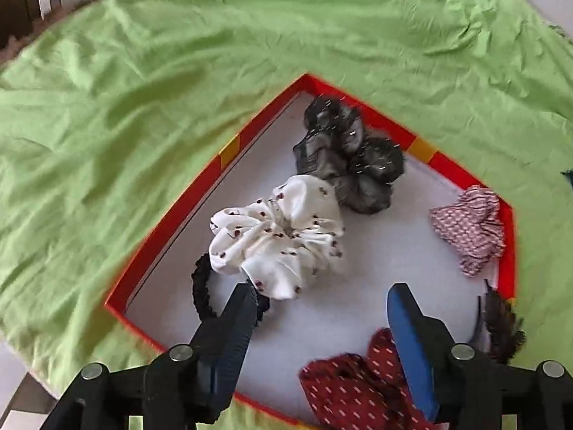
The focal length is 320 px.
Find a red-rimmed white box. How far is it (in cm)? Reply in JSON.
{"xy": [171, 220], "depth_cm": 18.3}
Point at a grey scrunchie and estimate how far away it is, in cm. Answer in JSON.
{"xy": [352, 163], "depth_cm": 22.7}
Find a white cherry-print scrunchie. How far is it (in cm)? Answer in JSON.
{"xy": [279, 241], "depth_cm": 16.9}
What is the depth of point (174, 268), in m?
0.183
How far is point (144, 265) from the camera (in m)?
0.169
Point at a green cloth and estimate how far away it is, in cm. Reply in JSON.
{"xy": [119, 70], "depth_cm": 23.5}
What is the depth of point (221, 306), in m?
0.183
